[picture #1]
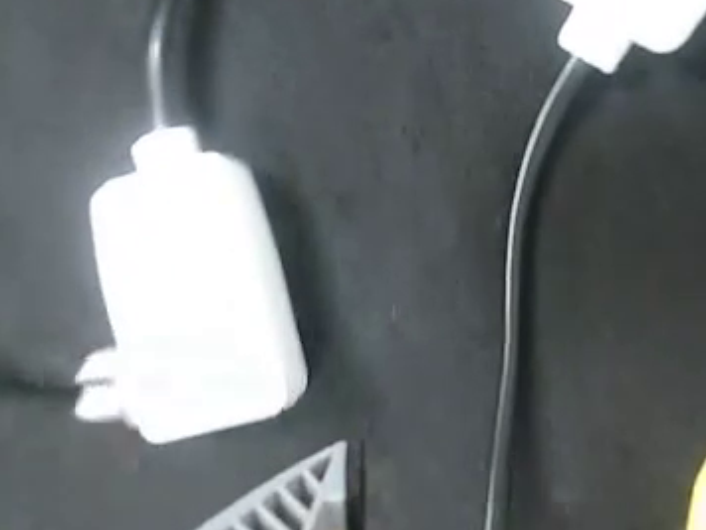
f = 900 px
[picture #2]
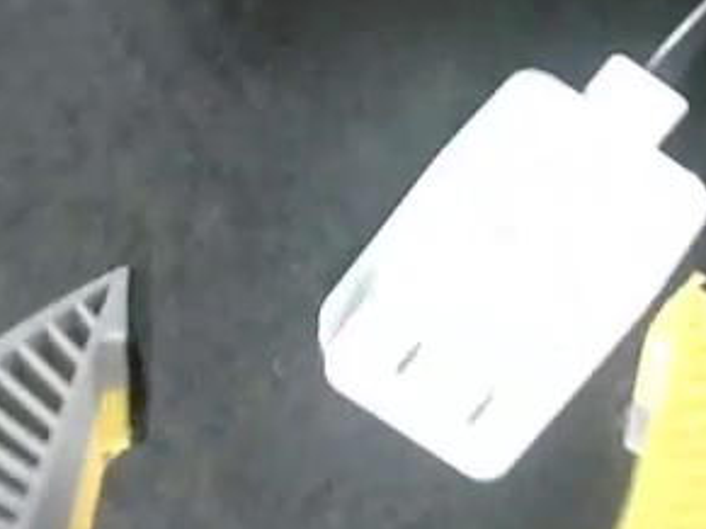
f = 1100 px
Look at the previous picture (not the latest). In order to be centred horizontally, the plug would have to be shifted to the right.
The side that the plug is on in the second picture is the right.
